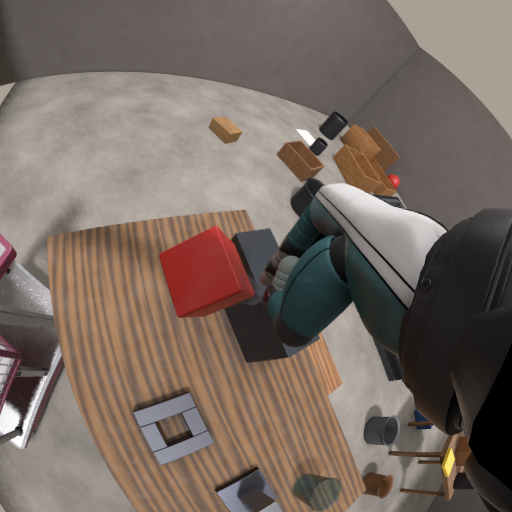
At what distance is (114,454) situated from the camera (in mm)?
296

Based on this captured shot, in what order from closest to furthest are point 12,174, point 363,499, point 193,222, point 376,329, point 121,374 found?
point 376,329 < point 121,374 < point 193,222 < point 12,174 < point 363,499

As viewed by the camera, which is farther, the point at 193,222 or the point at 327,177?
the point at 327,177

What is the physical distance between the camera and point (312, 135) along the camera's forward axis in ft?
10.584

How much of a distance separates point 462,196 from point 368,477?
446.8 centimetres

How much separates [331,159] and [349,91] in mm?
2160

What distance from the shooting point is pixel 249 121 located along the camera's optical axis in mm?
2540

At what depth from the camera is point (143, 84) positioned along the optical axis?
6.597 ft

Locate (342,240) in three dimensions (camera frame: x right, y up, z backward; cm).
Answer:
(3.3, 0.6, -8.7)

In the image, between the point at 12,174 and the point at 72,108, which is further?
the point at 72,108

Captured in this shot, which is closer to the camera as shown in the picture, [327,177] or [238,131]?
[238,131]

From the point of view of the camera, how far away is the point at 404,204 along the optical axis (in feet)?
13.310

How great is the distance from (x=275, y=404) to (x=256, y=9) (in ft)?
12.093

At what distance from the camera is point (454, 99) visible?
2564 mm

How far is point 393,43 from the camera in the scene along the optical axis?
255.9 cm

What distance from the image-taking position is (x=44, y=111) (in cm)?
125.5

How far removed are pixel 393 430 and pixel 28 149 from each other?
3.731 meters

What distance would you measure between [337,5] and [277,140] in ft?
8.137

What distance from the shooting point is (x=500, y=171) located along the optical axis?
228.5cm

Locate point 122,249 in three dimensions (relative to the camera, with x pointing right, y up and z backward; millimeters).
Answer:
(-324, 16, -510)

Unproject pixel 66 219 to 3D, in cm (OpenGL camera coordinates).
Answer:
(-116.3, 22.4, -110.8)

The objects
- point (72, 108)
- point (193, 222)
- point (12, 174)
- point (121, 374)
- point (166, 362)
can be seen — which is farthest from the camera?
point (72, 108)

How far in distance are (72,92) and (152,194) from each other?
174.1cm
